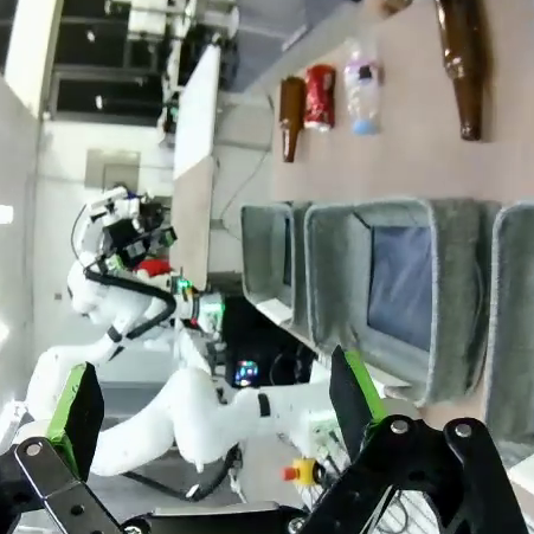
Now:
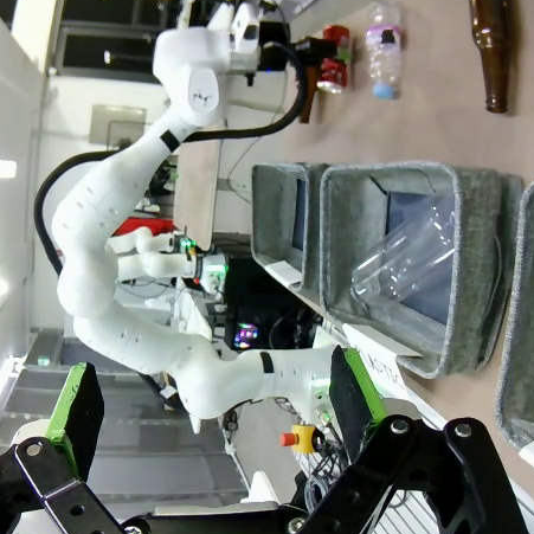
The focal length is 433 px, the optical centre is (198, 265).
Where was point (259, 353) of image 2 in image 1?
[257, 394]
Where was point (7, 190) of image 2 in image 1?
[4, 235]
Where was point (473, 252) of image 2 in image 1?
[452, 281]
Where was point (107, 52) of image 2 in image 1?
[99, 96]
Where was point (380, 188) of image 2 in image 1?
[364, 223]
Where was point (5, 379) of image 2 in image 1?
[7, 423]
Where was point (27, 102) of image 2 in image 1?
[22, 147]
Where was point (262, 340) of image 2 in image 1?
[262, 376]
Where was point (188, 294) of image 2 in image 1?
[187, 334]
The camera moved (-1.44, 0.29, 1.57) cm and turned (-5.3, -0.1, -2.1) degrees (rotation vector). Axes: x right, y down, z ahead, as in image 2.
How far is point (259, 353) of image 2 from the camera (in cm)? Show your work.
In image 1: (257, 394)
Lens distortion: small
Without the rotation = (257, 394) rotated by (5.3, 0.1, 2.1) degrees = (252, 353)
Parallax in x = 252 - 259 = -7 px, too small to triangulate
Estimated depth ≈ 95.4 cm
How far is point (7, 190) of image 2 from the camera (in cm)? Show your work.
In image 1: (4, 235)
Lens distortion: too large to triangulate
Estimated depth ≈ 426.7 cm
